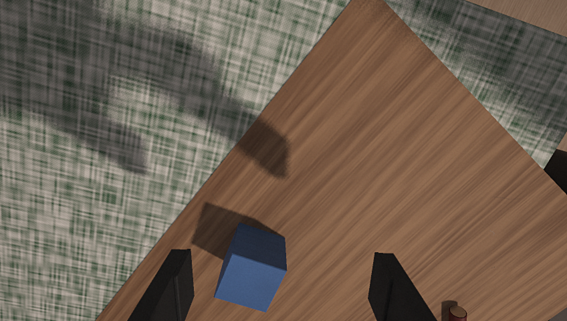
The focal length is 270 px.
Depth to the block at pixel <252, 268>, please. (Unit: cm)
Close to 14.1 cm.
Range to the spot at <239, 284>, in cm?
About 14.4 cm from the camera.
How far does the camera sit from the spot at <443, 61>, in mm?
Roughly 141 mm from the viewpoint.
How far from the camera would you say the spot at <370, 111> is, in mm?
That's 148 mm.
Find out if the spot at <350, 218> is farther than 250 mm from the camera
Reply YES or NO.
NO
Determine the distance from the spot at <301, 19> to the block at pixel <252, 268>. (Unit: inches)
5.0 in or so.
